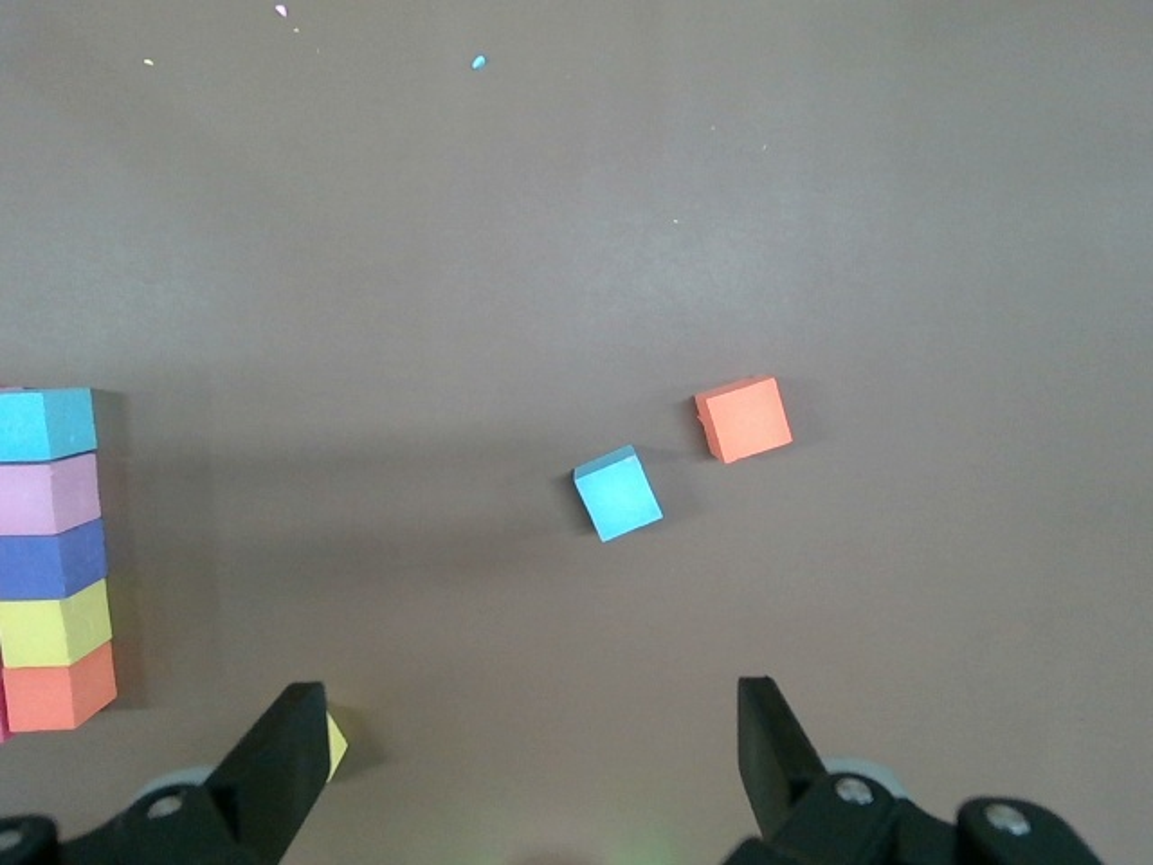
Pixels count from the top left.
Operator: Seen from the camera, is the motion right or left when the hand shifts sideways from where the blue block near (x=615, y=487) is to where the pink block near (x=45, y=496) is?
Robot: Left.
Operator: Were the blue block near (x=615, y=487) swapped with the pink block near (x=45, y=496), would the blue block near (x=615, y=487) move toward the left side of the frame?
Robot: Yes.
